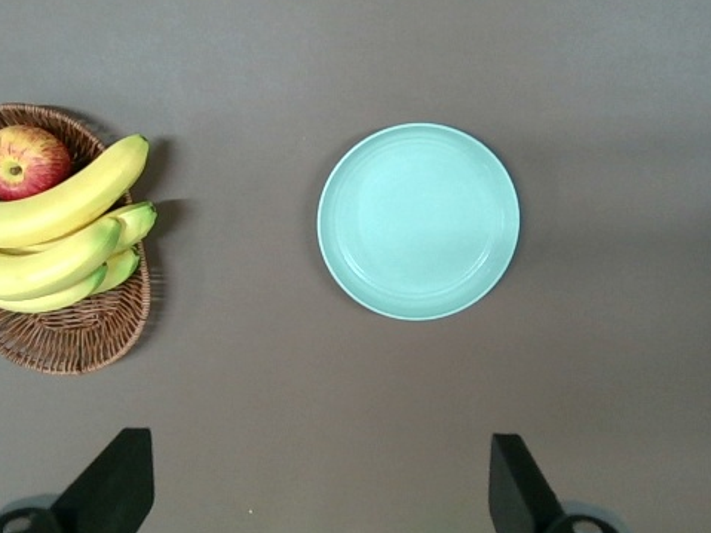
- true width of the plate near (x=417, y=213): 0.198 m
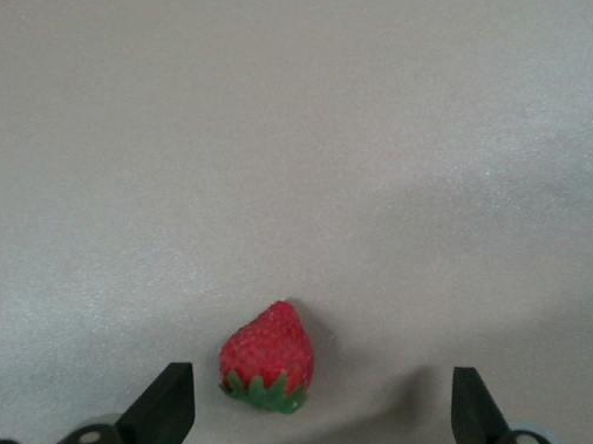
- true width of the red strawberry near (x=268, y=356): 0.030 m
